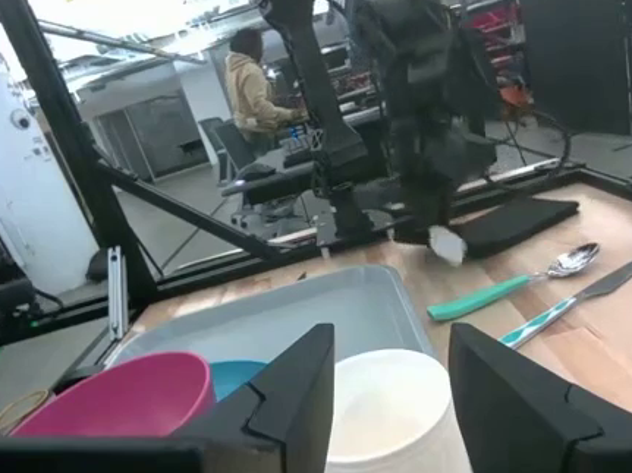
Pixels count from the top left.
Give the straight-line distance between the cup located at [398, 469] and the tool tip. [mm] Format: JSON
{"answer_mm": 130}
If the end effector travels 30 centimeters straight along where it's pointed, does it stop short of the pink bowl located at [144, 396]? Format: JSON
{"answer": false}
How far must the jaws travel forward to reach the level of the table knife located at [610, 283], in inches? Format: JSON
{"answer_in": 12.9}
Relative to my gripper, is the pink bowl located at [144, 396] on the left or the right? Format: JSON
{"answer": "left"}
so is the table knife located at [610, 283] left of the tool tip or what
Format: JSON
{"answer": false}
